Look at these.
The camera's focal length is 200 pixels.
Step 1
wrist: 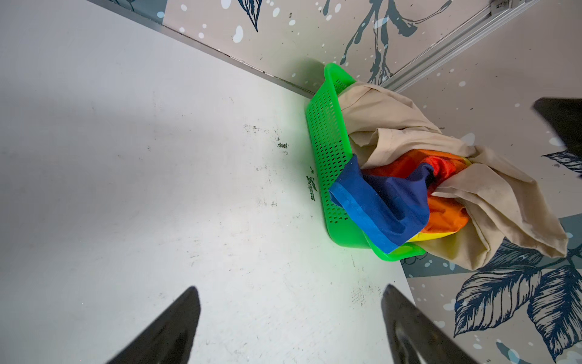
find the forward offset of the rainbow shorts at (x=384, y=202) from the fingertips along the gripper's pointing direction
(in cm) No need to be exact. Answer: For the fingertips to be even with the rainbow shorts at (x=384, y=202), the arm must advance 16 centimetres.
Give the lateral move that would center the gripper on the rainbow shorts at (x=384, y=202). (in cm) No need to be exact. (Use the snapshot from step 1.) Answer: The side offset from the fingertips to the rainbow shorts at (x=384, y=202) works out to 12 centimetres right.
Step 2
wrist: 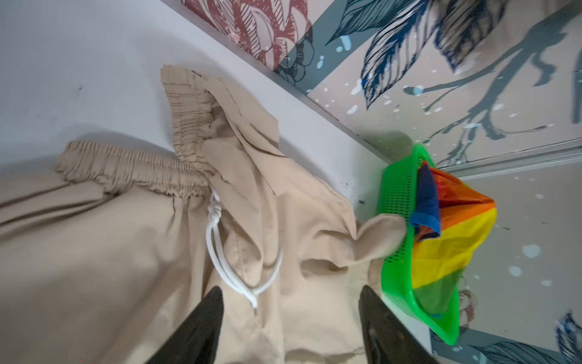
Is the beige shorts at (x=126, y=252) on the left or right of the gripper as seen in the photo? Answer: With the gripper as reference, the beige shorts at (x=126, y=252) sit to the left.
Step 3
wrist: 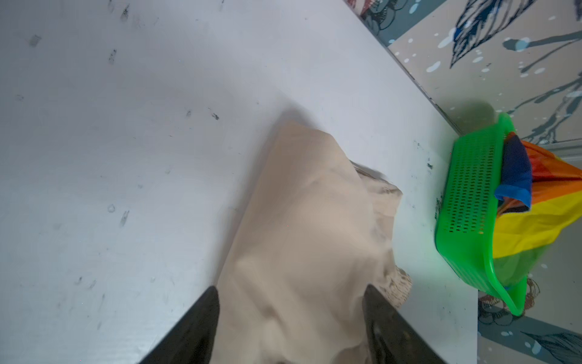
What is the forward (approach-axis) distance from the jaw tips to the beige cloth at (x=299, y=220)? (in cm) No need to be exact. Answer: Along where the gripper points, the separation between its tips and the beige cloth at (x=299, y=220) is 9 centimetres.
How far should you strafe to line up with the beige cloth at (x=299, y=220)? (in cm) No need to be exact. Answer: The sideways correction needed to align the end effector with the beige cloth at (x=299, y=220) is 1 centimetre right.
